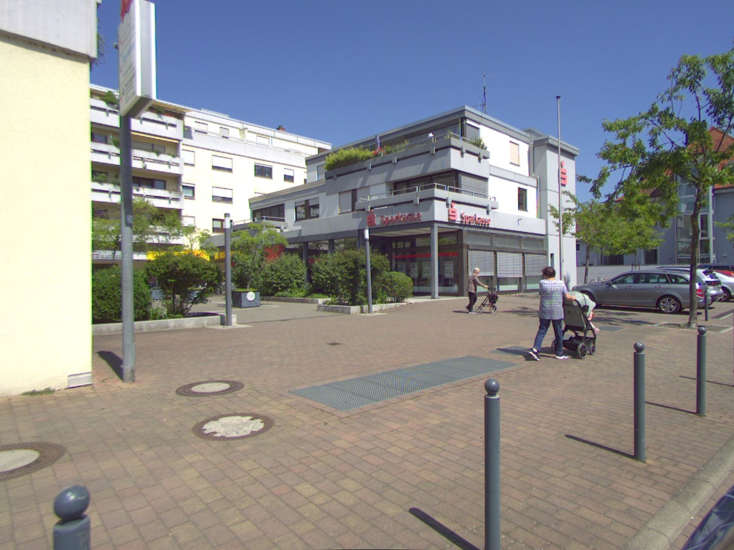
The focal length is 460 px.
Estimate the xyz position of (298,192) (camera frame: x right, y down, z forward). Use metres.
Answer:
(-4.74, -5.54, 31.59)

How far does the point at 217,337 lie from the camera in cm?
1000

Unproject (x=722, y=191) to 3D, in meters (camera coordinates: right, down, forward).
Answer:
(26.13, -5.92, 33.10)

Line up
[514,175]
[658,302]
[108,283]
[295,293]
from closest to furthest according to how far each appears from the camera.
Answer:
[108,283] < [658,302] < [295,293] < [514,175]

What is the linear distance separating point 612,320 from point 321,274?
13907mm

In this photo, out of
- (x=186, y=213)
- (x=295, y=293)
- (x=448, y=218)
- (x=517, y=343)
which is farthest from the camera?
(x=186, y=213)

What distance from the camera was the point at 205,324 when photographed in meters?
12.7

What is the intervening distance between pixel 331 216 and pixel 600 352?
19322 millimetres

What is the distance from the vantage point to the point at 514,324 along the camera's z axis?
1213cm

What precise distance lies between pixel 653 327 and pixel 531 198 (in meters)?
17.7

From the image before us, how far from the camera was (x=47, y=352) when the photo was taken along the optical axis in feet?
17.5

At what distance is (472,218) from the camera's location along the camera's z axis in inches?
883

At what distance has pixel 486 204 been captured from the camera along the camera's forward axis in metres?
23.4

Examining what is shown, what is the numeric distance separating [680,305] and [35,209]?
1753 cm

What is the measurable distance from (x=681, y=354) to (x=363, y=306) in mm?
10482

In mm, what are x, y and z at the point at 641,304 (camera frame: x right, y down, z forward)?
(9808, 997, 16154)

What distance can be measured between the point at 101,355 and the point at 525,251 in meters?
23.8

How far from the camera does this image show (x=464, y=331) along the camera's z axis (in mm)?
10682

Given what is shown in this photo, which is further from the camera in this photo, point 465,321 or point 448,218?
point 448,218

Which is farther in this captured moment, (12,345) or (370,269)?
(370,269)

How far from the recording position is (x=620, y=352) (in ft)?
26.5

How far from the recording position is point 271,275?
2608cm

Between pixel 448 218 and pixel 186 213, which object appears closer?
pixel 448 218
